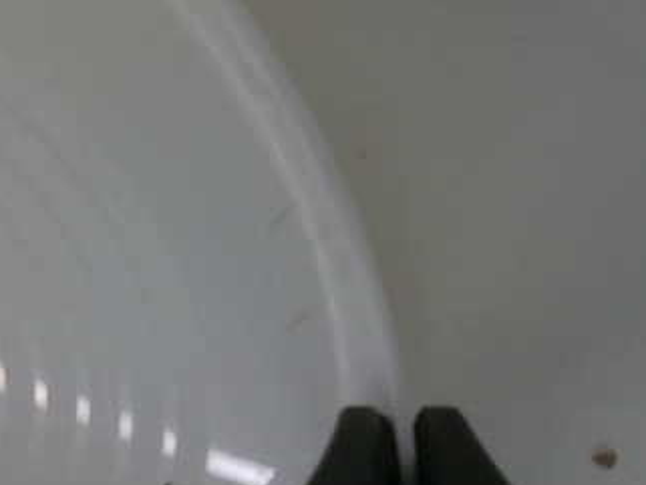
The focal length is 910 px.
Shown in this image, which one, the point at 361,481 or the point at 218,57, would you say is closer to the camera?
the point at 361,481

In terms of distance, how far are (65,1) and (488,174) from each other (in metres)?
0.070

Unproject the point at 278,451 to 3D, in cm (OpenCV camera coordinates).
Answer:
(-0.7, 3.2, 14.0)

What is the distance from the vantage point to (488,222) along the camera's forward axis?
0.150m

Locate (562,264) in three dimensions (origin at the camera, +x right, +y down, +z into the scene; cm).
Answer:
(3.9, 0.4, 14.7)

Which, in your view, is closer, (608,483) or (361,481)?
(361,481)

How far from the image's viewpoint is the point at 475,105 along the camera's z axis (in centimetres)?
14.6

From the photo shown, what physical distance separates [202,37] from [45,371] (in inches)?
2.30

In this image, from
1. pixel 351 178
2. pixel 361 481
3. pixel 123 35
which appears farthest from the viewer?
pixel 351 178

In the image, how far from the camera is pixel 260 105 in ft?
0.444

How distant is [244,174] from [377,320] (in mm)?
33

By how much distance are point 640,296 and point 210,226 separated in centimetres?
6.9

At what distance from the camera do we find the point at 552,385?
0.152 metres

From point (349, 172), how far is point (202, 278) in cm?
3.3

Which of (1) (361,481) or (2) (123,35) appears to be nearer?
(1) (361,481)

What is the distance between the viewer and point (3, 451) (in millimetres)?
151

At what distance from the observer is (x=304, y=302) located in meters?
0.137

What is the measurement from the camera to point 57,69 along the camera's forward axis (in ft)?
0.445

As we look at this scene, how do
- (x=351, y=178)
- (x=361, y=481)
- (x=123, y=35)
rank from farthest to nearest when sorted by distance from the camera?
(x=351, y=178), (x=123, y=35), (x=361, y=481)

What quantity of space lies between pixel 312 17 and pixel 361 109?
1.7 cm

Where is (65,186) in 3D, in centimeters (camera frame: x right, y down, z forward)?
(-3.9, -0.9, 13.9)

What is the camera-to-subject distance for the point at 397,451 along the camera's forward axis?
12.7 centimetres

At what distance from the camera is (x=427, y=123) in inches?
5.83
